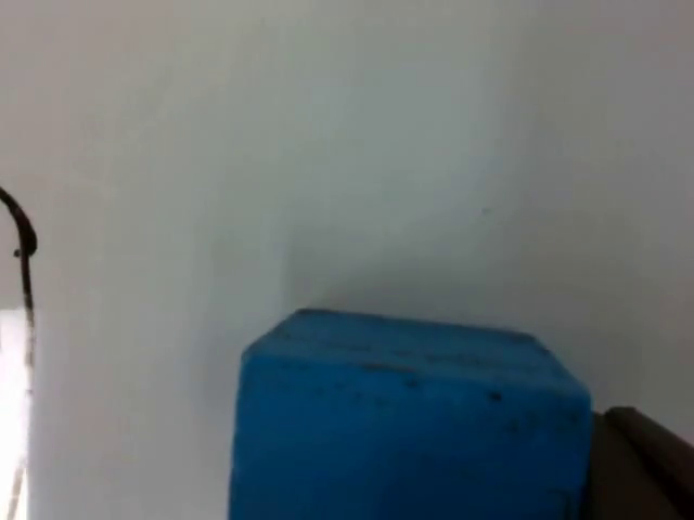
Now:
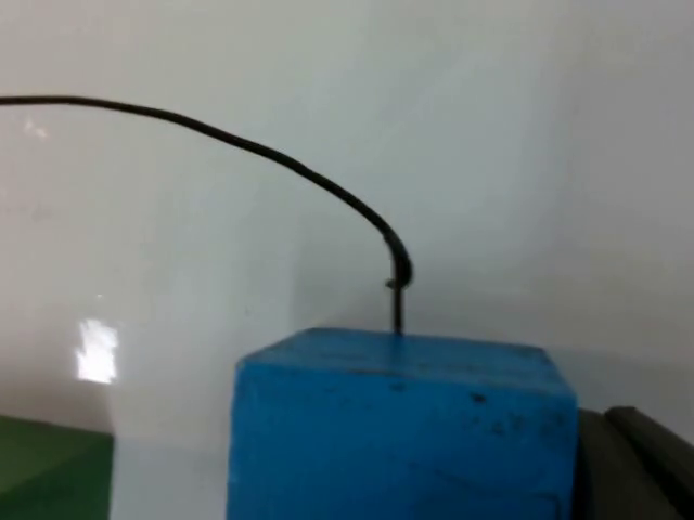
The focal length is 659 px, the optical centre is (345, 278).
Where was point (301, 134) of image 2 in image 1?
out of view
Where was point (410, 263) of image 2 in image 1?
[36, 233]
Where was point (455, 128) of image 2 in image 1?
[66, 100]
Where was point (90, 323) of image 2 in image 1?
out of view
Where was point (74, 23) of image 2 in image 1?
out of view
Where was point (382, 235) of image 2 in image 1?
[8, 207]
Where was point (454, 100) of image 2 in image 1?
[63, 73]
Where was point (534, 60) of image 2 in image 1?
[130, 33]
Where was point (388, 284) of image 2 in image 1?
[18, 254]
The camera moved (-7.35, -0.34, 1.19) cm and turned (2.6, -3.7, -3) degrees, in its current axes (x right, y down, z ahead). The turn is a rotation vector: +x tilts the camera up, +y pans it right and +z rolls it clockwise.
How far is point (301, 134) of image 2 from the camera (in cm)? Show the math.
In image 1: out of view, so can't triangulate
Depth ≈ 14.7 cm
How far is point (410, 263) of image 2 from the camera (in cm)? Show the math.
In image 1: (36, 233)
Lens distortion: small
Without the rotation = (36, 233) rotated by (-2.6, 3.7, 3) degrees = (89, 249)
Disparity in x = 89 - 410 = -321 px
Pixels from centre = 89 - 345 = -256 px
Depth = (focal length · move right - pixels from centre · move ahead) / disparity = (659 · (-7.35) - (-256) · 1.19) / (-321) = (-4843.65 - (-304.64)) / (-321) = -4539.01 / (-321) = 14.1 cm
